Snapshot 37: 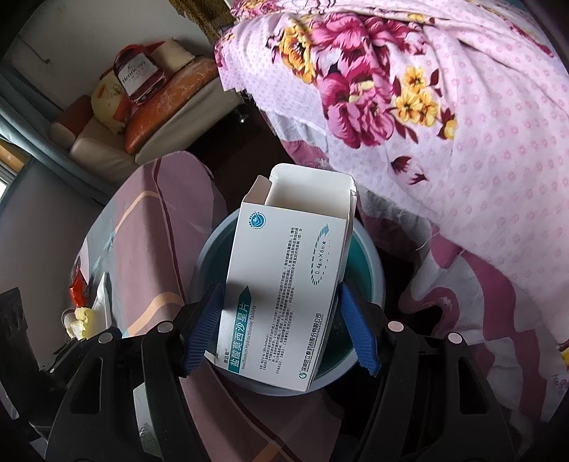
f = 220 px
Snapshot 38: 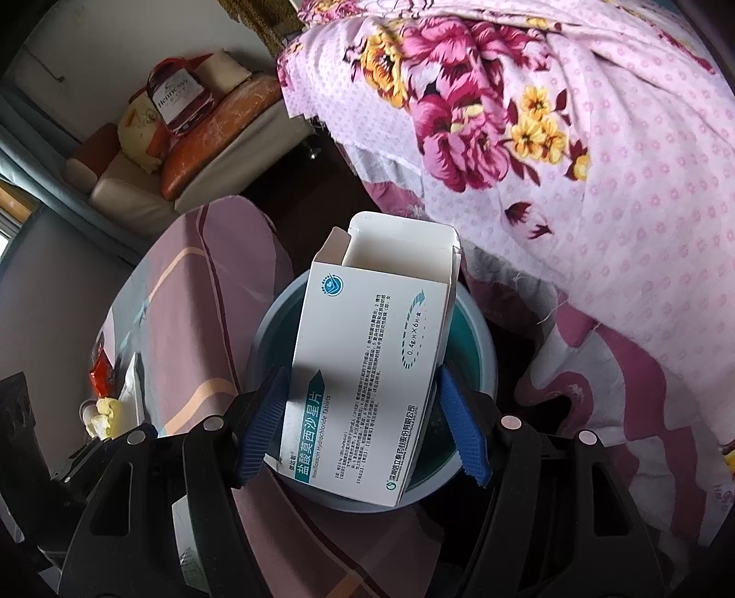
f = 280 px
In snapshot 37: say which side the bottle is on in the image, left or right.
Left
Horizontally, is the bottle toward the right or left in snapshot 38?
Left
